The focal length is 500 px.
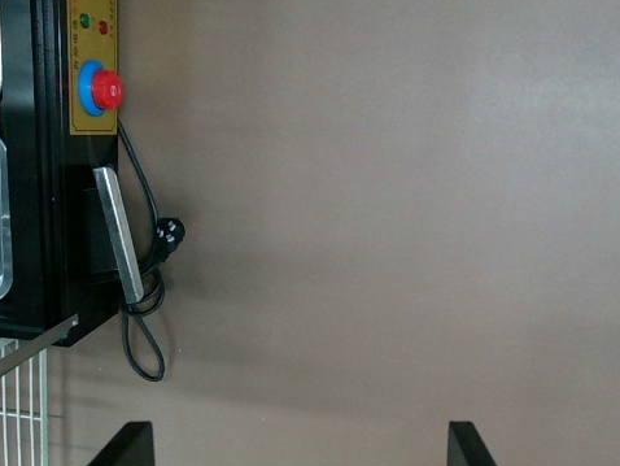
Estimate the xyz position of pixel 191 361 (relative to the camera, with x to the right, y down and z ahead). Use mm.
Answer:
(-156, 171, 677)

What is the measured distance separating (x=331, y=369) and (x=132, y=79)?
0.43 meters

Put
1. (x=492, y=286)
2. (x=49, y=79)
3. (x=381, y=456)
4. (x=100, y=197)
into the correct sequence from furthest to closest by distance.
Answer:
(x=381, y=456)
(x=492, y=286)
(x=100, y=197)
(x=49, y=79)

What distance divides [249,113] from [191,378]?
0.35m

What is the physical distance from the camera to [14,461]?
0.74 m

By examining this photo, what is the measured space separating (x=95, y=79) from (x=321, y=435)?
19.83 inches

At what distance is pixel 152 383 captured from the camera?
2.281 feet

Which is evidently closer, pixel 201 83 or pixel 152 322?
pixel 201 83

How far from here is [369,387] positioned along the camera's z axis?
25.36 inches

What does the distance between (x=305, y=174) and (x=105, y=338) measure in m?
0.35

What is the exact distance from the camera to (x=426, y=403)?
63.7 cm

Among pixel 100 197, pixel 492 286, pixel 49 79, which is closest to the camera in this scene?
pixel 49 79

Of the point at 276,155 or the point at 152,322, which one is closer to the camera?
the point at 276,155

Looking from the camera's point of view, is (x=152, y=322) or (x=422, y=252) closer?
(x=422, y=252)

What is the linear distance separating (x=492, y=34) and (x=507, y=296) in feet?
0.99

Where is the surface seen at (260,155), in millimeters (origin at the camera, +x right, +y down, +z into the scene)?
(-58, -92, 607)

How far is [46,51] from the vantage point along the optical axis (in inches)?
19.07

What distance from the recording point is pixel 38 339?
19.72 inches

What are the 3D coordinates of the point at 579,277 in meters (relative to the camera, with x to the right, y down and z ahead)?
(0.323, 0.053, 0.576)

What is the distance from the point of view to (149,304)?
2.140ft

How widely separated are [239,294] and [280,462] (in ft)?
0.81

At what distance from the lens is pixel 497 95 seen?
21.81 inches

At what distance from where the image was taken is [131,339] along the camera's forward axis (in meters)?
0.69
